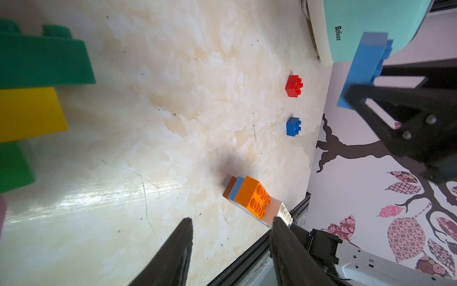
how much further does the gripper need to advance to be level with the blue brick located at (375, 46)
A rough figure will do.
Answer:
4 in
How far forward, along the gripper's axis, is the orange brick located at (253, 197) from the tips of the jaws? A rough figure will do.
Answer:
3 in
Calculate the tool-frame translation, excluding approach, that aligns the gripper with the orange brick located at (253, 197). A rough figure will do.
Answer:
Right 1 in, down 2 in
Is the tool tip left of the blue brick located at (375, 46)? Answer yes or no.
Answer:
Yes
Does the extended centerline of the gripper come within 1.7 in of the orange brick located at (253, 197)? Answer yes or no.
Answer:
No
